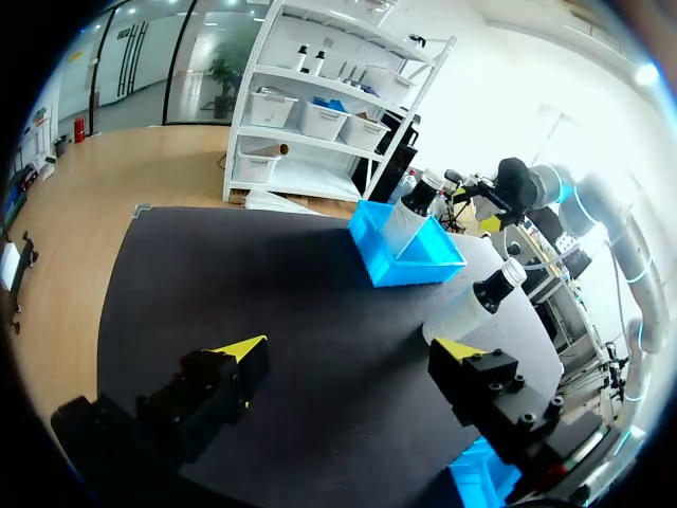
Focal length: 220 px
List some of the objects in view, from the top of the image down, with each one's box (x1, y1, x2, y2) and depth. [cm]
1. white metal shelf: [254, 65, 407, 116]; 106.2 cm
2. white storage bin: [361, 66, 416, 106]; 112.2 cm
3. white storage bin: [251, 92, 298, 128]; 108.1 cm
4. white storage bin: [300, 101, 350, 141]; 119.4 cm
5. white storage bin: [341, 115, 390, 151]; 133.8 cm
6. white metal shelf: [239, 122, 383, 162]; 119.4 cm
7. white storage bin: [233, 147, 281, 183]; 130.9 cm
8. white metal shelf: [231, 158, 362, 202]; 161.4 cm
9. white bottle: [381, 169, 444, 258]; 36.6 cm
10. blue plastic bin: [349, 200, 466, 287]; 52.7 cm
11. white bottle: [422, 258, 527, 344]; 27.9 cm

